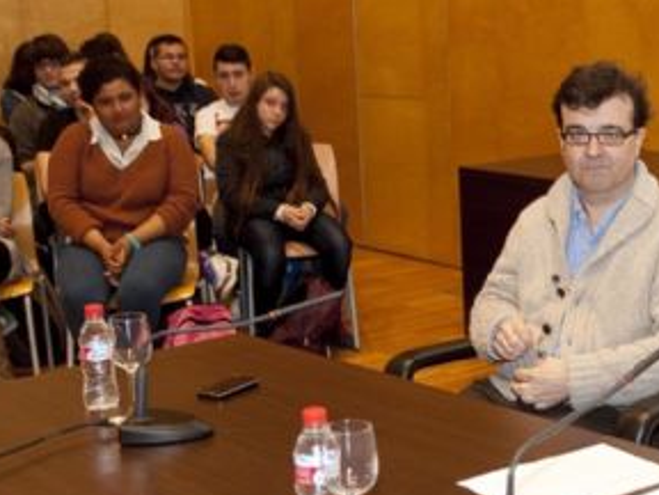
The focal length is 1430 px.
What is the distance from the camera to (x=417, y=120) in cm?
795

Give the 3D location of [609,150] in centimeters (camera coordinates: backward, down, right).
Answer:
(-322, -22, 63)

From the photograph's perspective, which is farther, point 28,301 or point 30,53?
point 30,53

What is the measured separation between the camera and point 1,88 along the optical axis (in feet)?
29.4

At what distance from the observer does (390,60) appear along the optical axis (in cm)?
810

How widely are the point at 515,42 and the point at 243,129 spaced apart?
176 centimetres

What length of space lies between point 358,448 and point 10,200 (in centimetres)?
399

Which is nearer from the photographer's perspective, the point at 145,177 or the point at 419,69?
the point at 145,177

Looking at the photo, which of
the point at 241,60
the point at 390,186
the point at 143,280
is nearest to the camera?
the point at 143,280

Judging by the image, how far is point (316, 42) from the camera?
28.2 feet

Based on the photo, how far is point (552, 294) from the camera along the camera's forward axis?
336cm

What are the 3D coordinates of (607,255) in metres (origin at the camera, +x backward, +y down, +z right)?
(-3.26, 0.02, 0.64)

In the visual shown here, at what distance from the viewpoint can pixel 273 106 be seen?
19.7ft

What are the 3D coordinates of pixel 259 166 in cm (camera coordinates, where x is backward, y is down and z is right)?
(-602, -34, -29)

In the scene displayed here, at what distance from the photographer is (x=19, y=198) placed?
5.84 meters

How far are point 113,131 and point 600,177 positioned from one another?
9.24 feet

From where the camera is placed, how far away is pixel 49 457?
2577 millimetres

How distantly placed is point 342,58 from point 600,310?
5.35 meters

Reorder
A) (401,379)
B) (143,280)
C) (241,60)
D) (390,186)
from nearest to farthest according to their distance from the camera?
(401,379)
(143,280)
(241,60)
(390,186)

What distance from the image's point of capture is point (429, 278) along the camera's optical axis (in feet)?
25.3

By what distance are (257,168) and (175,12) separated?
3950 millimetres

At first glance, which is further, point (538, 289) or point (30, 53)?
point (30, 53)

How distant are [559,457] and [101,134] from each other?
11.8 ft
